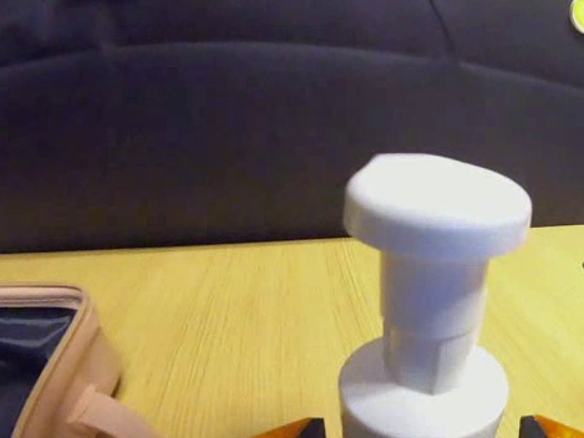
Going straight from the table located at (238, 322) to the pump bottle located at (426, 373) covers 27.9 cm.
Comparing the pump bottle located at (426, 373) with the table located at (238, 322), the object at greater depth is the table.
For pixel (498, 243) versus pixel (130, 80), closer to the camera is pixel (498, 243).
